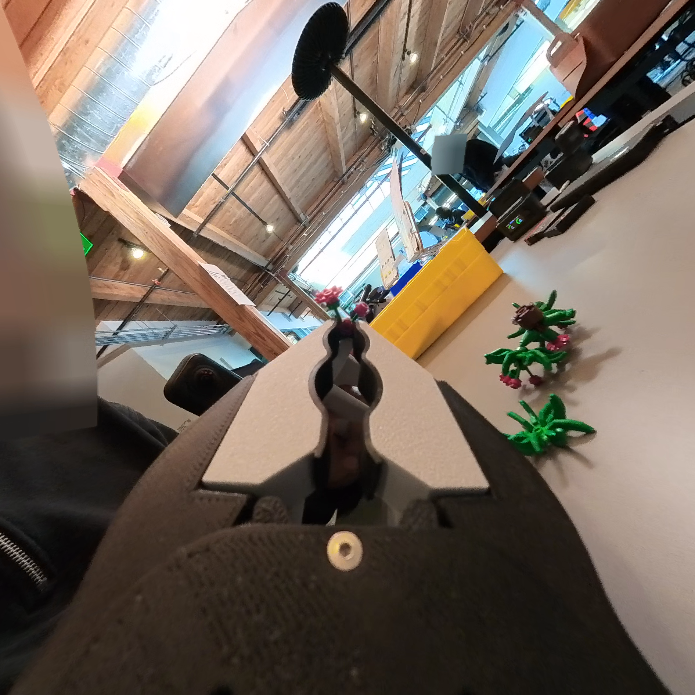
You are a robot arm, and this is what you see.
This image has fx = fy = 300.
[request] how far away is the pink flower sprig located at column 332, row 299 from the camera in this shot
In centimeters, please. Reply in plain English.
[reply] The depth of the pink flower sprig located at column 332, row 299 is 14.2 cm.
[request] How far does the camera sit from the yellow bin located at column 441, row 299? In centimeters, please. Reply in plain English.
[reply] From where the picture was taken, the yellow bin located at column 441, row 299 is about 50.7 cm away.
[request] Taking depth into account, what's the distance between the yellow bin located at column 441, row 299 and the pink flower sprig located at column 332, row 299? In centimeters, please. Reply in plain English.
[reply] The straight-line distance between the yellow bin located at column 441, row 299 and the pink flower sprig located at column 332, row 299 is 40.6 cm.
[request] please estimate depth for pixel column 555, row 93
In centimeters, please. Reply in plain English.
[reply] The depth of pixel column 555, row 93 is 462.1 cm.
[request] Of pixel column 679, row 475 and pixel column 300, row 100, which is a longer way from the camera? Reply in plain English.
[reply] Out of pixel column 679, row 475 and pixel column 300, row 100, the one further from the camera is pixel column 300, row 100.
